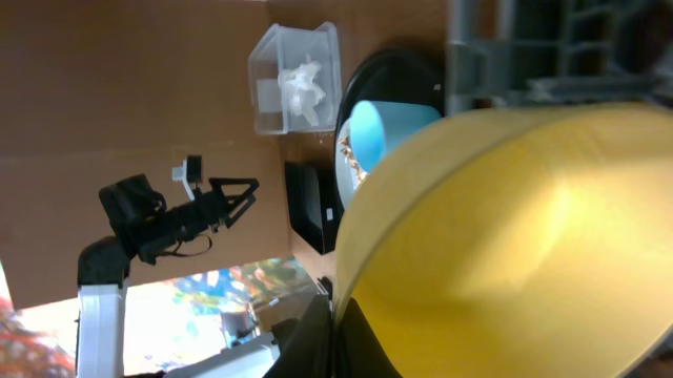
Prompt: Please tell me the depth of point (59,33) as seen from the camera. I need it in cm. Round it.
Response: 82 centimeters

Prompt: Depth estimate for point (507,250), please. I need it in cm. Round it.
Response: 16 centimeters

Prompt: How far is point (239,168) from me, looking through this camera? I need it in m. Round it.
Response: 1.05 meters

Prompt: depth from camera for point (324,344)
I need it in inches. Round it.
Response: 3 inches

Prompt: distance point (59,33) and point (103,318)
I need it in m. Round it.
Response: 0.73 meters

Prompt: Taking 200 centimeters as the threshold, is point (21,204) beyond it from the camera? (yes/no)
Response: no

